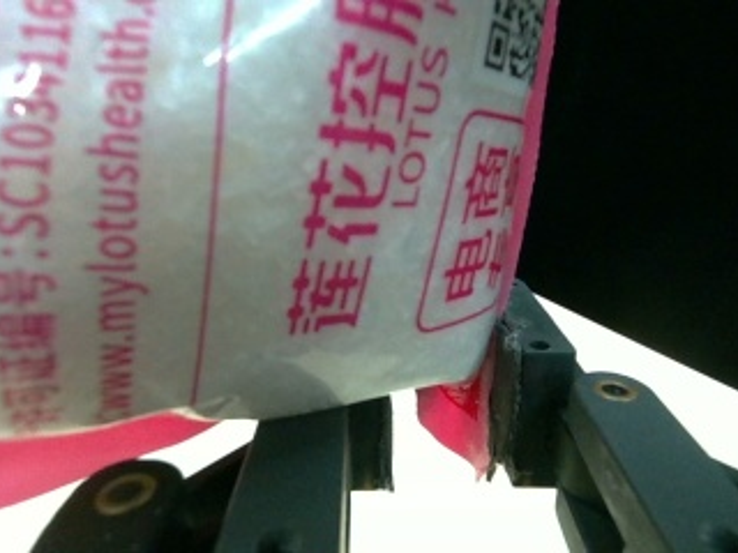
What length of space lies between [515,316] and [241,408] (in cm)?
4.5

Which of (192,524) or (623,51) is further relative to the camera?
(623,51)

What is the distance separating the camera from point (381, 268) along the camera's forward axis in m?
0.060

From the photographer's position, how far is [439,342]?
7.0cm

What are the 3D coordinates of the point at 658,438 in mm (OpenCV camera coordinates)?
(36, 20, 60)

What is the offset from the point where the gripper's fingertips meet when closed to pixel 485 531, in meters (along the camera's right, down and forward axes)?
(0.029, 0.087, 0.069)

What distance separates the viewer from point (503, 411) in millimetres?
77

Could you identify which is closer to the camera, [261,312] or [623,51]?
[261,312]

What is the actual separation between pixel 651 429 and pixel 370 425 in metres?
0.038

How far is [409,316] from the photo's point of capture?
2.56 inches

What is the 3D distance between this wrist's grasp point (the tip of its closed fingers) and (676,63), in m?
0.390

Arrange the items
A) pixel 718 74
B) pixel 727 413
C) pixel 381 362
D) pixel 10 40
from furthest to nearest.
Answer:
pixel 718 74 → pixel 727 413 → pixel 381 362 → pixel 10 40

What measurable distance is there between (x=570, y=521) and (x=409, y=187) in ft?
0.177

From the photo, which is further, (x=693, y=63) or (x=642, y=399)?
(x=693, y=63)

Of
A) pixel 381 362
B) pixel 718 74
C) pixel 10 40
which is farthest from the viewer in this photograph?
pixel 718 74

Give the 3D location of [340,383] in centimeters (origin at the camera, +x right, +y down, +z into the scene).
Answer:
(-0.4, 1.4, 6.6)

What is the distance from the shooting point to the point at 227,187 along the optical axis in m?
0.049

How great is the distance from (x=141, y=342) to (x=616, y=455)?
5.5 centimetres

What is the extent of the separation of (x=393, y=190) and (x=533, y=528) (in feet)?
0.581

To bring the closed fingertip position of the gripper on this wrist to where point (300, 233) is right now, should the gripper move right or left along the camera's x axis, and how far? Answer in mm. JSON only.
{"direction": "left", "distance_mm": 22}

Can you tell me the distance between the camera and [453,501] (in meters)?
0.194

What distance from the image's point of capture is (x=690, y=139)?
38.2 centimetres

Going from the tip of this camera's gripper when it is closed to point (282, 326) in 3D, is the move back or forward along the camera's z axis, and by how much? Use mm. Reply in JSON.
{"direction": "back", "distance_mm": 55}

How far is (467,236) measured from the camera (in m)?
0.063

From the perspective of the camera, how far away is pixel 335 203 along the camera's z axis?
53mm

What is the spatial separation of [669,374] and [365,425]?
273 millimetres

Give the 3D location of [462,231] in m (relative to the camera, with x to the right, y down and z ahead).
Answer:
(0.012, -0.006, 0.063)
